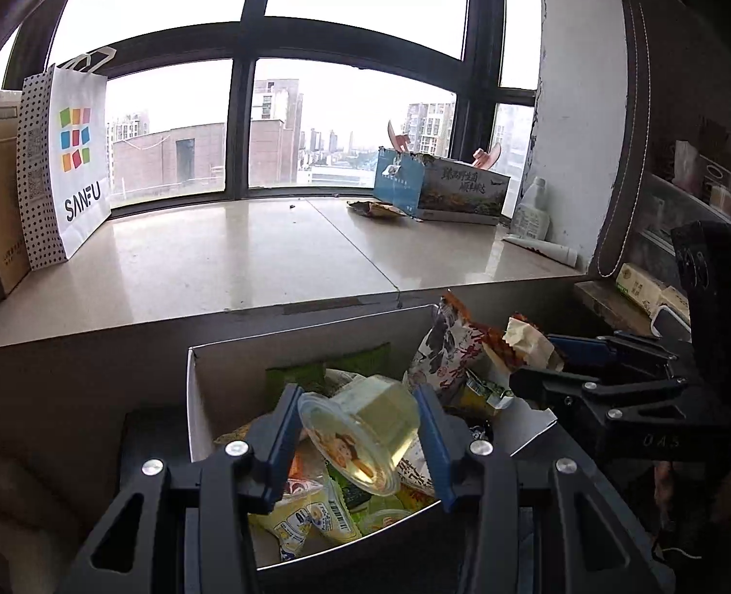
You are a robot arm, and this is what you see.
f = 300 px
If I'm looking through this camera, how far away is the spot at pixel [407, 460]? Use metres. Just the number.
0.211
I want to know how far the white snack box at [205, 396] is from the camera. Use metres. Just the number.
0.262
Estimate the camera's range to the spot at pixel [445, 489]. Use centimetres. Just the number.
6.8
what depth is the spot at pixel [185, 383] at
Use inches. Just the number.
11.8
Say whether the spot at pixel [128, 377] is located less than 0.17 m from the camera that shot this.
No
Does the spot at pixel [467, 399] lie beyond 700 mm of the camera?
No
